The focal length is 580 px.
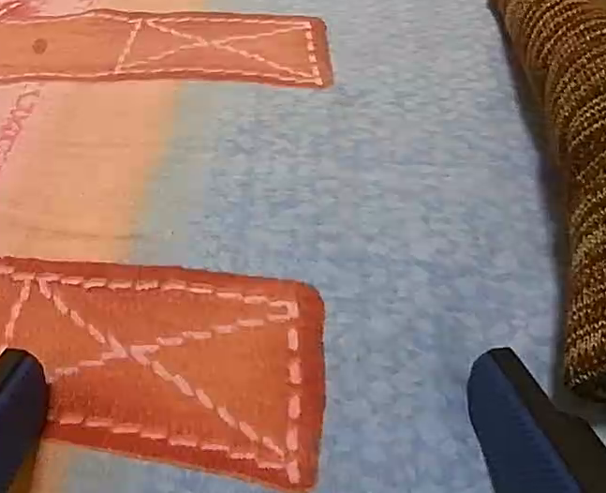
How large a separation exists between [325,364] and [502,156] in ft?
0.252

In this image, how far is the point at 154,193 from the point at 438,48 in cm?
10.6

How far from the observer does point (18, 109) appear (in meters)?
0.154

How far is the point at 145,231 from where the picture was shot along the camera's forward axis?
0.427ft

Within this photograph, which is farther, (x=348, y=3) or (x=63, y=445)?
(x=348, y=3)

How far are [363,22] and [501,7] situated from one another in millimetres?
50

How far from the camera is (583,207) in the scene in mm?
115

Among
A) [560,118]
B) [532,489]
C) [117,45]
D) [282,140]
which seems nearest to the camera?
[532,489]

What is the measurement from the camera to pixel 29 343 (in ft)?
0.365

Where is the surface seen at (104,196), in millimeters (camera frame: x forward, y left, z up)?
(136, 49, 12)

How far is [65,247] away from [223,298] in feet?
0.131

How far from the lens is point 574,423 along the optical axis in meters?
0.088

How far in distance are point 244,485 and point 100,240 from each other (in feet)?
0.213

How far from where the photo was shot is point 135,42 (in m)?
0.177

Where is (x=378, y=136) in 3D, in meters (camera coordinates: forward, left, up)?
(0.152, -0.021, 0.029)

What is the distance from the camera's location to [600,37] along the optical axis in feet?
0.416

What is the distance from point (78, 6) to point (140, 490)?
0.574 feet

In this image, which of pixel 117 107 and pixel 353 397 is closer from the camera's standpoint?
pixel 353 397

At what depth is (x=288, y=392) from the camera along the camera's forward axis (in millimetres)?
109

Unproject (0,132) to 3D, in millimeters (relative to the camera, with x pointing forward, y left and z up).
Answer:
(148, 87, 32)

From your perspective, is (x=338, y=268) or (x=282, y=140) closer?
(x=338, y=268)

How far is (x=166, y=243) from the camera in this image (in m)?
0.128

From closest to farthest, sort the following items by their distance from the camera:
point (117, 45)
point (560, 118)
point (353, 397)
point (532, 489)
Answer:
point (532, 489) → point (353, 397) → point (560, 118) → point (117, 45)
